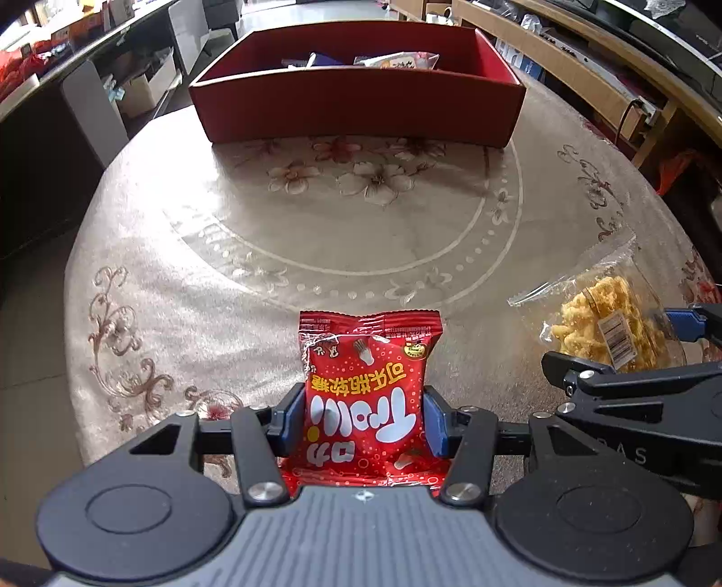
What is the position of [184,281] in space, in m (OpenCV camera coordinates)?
(-0.119, -0.021, 0.200)

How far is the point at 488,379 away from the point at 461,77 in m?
0.21

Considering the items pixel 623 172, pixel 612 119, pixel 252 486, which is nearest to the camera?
pixel 252 486

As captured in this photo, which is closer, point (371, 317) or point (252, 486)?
point (252, 486)

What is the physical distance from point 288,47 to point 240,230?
0.28m

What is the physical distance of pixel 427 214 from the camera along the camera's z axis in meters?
0.22

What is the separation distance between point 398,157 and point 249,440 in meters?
0.24

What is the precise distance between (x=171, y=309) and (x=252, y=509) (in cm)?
17.3

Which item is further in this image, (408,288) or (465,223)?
(465,223)

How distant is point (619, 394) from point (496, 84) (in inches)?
9.07

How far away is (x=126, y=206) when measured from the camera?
0.775 ft

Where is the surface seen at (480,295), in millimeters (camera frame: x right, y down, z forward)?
(71, -11, 196)

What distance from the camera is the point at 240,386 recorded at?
0.562 feet

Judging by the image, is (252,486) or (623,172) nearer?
(252,486)

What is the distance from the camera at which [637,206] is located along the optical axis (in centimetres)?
23.6

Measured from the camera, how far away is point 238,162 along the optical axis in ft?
0.82

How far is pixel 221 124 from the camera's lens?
245 mm

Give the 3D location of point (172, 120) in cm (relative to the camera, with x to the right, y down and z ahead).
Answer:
(-22.1, -22.3, 29.6)

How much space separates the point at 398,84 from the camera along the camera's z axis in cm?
21.1

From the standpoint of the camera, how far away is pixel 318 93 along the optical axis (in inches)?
8.74

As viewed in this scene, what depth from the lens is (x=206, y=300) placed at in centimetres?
19.4

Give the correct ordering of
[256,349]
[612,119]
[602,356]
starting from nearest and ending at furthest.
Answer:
[602,356] → [256,349] → [612,119]

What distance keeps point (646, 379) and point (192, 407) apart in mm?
212
